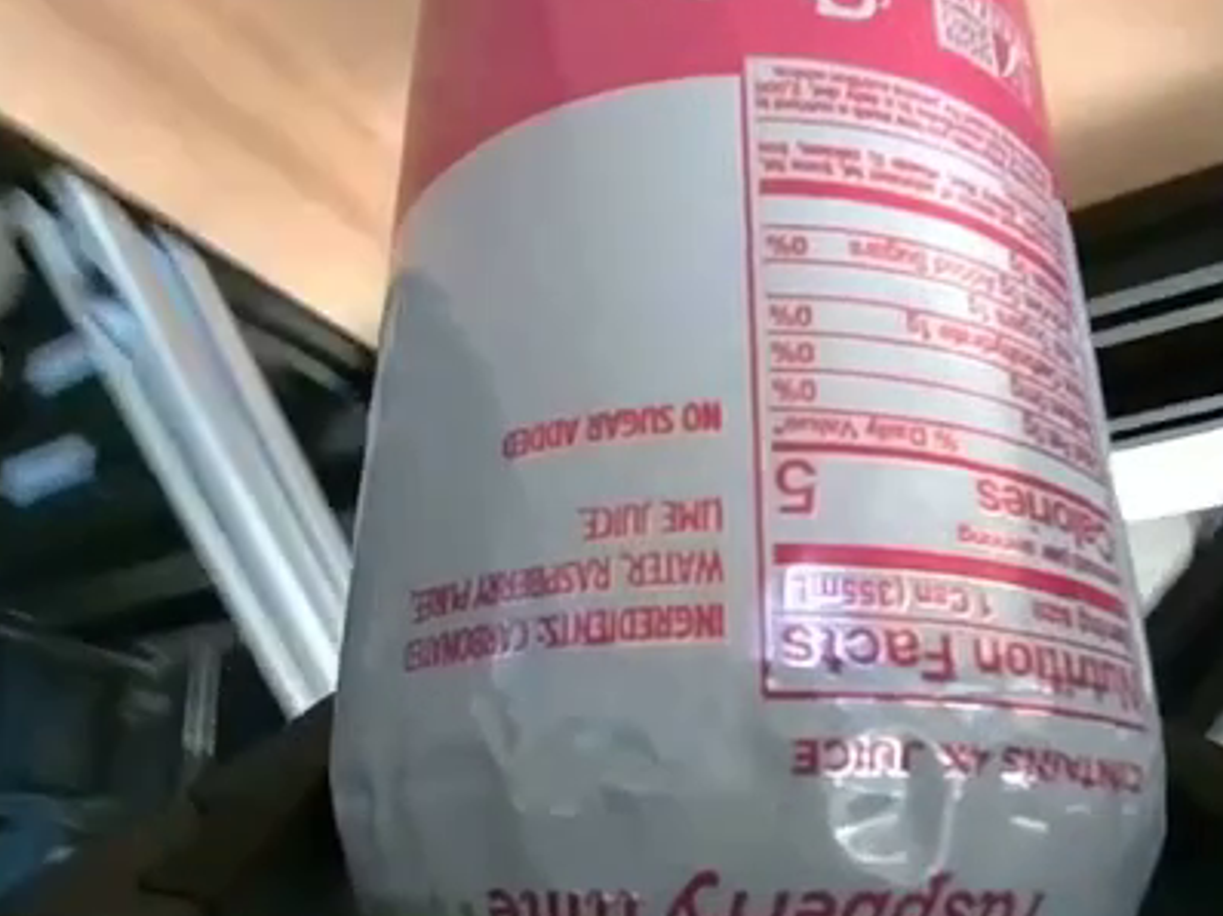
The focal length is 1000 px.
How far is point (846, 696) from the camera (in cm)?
6.4
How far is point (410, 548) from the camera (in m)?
0.08
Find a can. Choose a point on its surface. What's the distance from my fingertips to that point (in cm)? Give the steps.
Where the fingertips would meet: pixel (740, 702), depth ≈ 10.9 cm
Can: pixel (751, 751), depth ≈ 6.3 cm
Ahead = object depth − fingertip depth = 6.3 − 10.9 = -4.6 cm
Right of the fingertips ≈ -0.4 cm
Down from the fingertips ≈ -0.5 cm
Total distance = √(ahead² + right² + down²) = √((-4.6)² + (-0.4)² + (-0.5)²) = 4.6 cm
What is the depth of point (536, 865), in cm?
6.4
